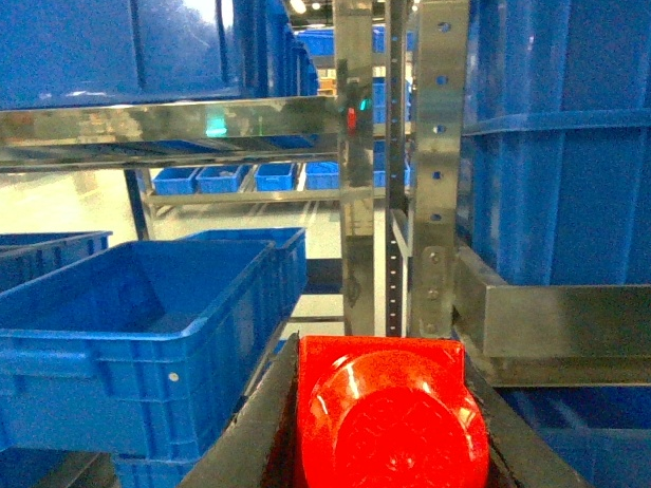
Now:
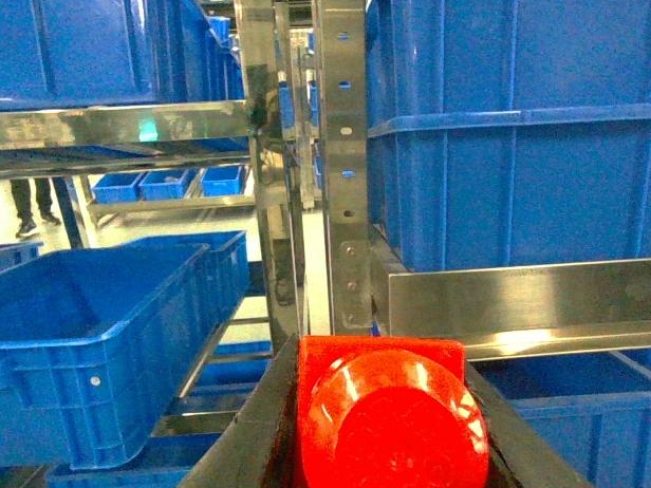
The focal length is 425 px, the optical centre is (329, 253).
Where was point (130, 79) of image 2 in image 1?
[218, 74]
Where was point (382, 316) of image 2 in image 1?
[466, 328]
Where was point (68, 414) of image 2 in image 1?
[146, 407]
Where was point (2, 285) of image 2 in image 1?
[82, 273]
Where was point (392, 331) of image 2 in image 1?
[486, 346]
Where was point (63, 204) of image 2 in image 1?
[133, 195]
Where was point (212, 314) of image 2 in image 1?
[275, 311]
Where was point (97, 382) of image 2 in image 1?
[175, 378]
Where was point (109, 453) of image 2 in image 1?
[182, 449]
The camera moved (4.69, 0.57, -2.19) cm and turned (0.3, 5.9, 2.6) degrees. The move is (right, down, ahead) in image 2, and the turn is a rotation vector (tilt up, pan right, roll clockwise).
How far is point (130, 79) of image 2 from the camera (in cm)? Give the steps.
Same point in image 1: (218, 74)
Lens distortion: small
With the camera's turn undone = (218, 74) rotated by (-0.3, -5.9, -2.6) degrees = (162, 77)
Disparity in x = 162 − 130 = 32 px
Pixels from centre = 162 − 329 = -167 px
Depth = (focal length × move right − pixels from centre × move ahead) ÷ disparity = (425 × 4.69 − (-167) × (-2.19)) ÷ 32 = (1993.25 − 365.73) ÷ 32 = 1627.52 ÷ 32 = 50.9 cm
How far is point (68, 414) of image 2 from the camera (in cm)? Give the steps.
Same point in image 1: (146, 407)
Lens distortion: small
With the camera's turn undone = (146, 407) rotated by (-0.3, -5.9, -2.6) degrees = (99, 427)
Disparity in x = 99 − 68 = 31 px
Pixels from centre = 99 − 329 = -230 px
Depth = (focal length × move right − pixels from centre × move ahead) ÷ disparity = (425 × 4.69 − (-230) × (-2.19)) ÷ 31 = (1993.25 − 503.7) ÷ 31 = 1489.55 ÷ 31 = 48.0 cm
